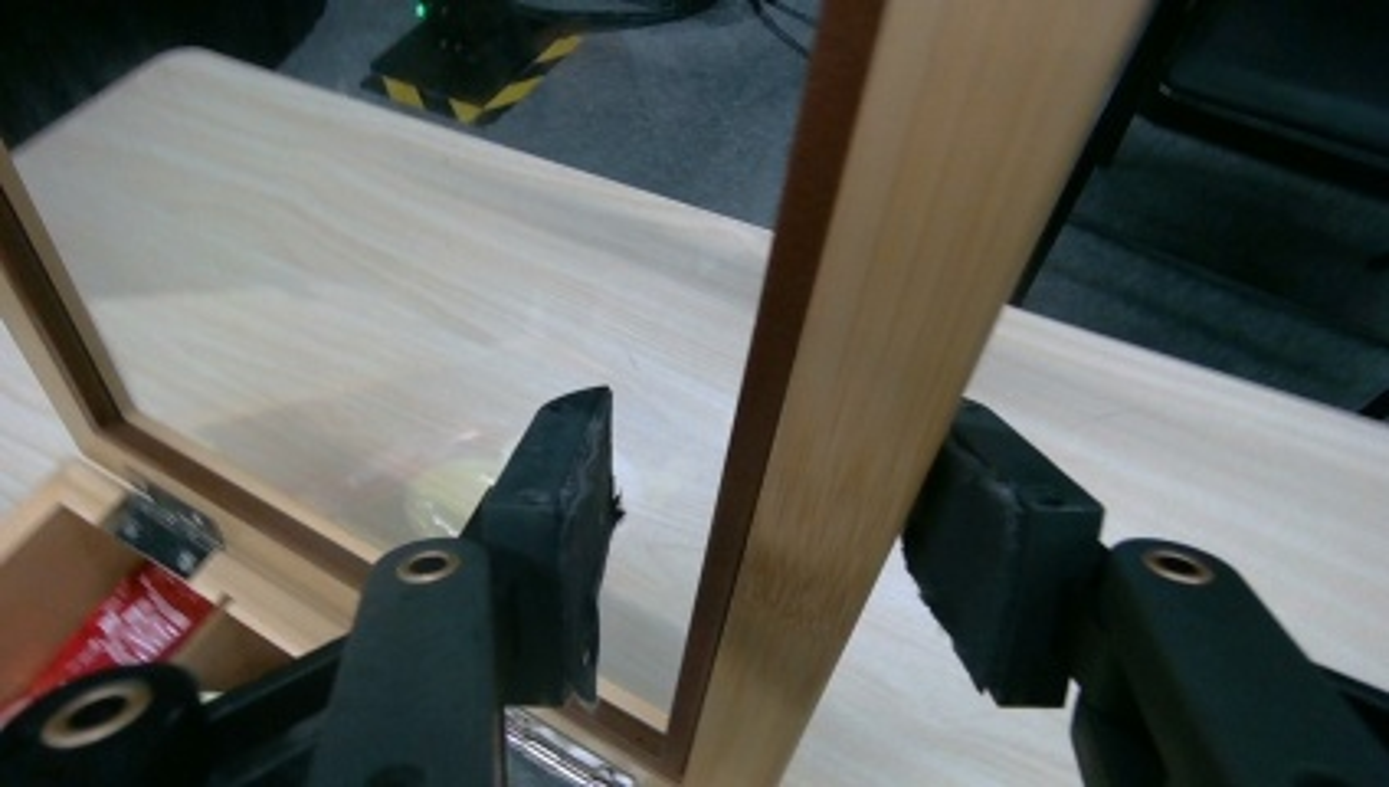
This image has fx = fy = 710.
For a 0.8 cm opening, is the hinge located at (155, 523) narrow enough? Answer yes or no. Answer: No
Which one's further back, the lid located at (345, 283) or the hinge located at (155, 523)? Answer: Ranking the lid located at (345, 283) and the hinge located at (155, 523) by depth, the farther comes out as the lid.
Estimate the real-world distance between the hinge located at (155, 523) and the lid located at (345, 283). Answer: The straight-line distance between the hinge located at (155, 523) and the lid located at (345, 283) is 17.0 cm.
